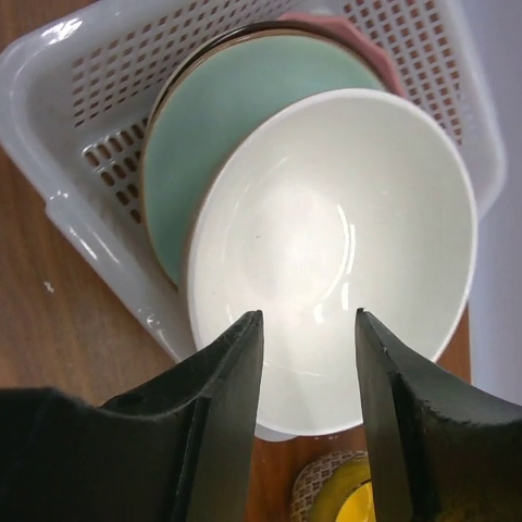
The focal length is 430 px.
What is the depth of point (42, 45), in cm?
18.3
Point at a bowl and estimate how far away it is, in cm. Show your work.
Location: (244, 81)
Edges: (143, 209), (329, 38)
Size in the image = √((329 − 143)² + (209 − 38)²) = 253 px
Physical size ≈ 15.4 cm
Depth = focal length × physical size ÷ size in the image = 430 × 15.4 ÷ 253 = 26.2 cm
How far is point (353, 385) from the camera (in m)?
0.268
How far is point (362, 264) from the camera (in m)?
0.292
